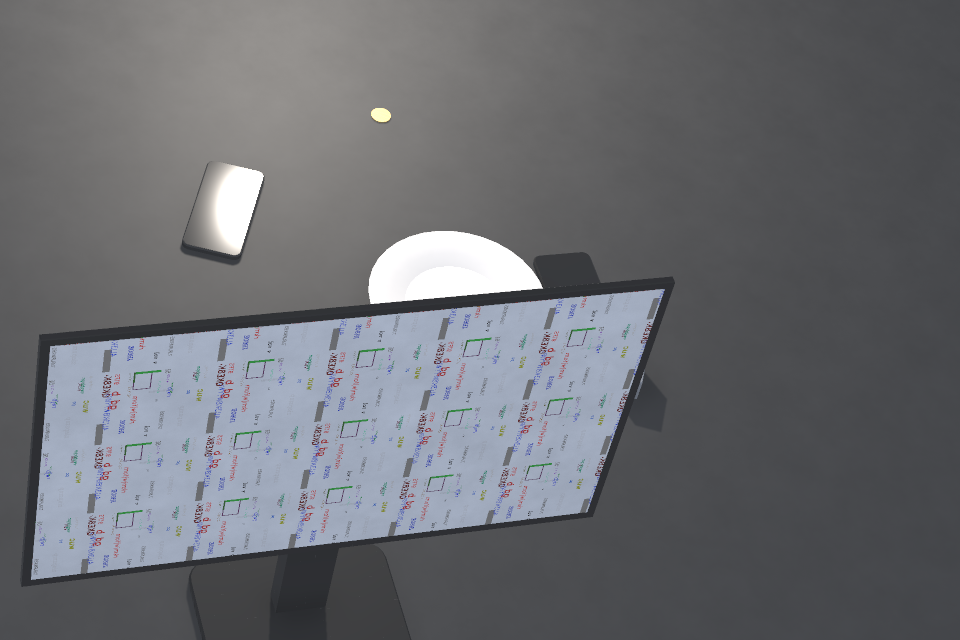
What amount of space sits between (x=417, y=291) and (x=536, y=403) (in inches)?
22.04

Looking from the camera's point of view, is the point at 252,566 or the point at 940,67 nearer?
the point at 252,566

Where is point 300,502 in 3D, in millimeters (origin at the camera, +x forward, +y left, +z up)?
(2541, 180, -183)

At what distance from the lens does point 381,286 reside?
3.035m

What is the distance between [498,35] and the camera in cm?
339.4

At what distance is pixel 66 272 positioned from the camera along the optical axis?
2.979 m

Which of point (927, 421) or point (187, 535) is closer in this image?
point (187, 535)

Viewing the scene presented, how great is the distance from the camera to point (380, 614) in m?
2.724

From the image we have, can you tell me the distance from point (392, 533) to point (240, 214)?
23.83 inches

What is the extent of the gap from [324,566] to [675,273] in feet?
2.355

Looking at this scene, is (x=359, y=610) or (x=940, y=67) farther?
(x=940, y=67)

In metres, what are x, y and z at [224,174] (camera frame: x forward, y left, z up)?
(3.119, 0.315, 0.179)

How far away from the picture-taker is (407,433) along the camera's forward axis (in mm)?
2501

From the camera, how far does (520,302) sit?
2.391 metres

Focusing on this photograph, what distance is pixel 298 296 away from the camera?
3019 mm

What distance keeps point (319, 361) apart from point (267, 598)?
431 millimetres

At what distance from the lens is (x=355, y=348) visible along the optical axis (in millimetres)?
2375

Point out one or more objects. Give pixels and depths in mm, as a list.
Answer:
- phone [223,210]: 3079 mm
